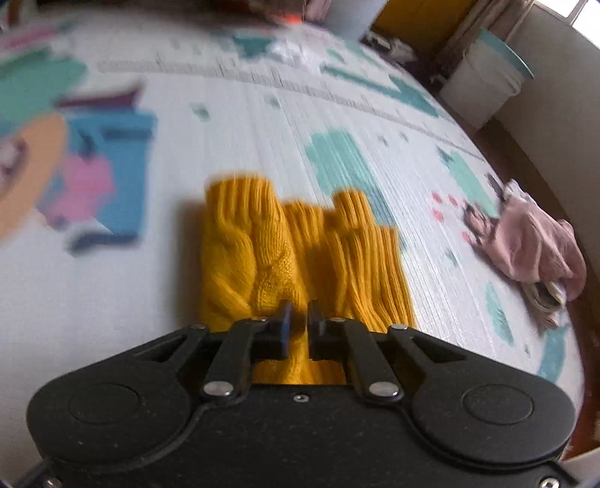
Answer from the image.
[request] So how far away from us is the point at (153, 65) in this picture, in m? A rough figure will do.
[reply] 0.30
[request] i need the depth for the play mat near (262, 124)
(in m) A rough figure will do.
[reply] 0.31
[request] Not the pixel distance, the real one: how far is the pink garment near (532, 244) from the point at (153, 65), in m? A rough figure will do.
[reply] 0.67
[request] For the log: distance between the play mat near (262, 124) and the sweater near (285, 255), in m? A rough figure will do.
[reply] 0.20
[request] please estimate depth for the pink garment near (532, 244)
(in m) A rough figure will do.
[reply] 0.36
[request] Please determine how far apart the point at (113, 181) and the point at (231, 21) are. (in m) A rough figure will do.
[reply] 0.62
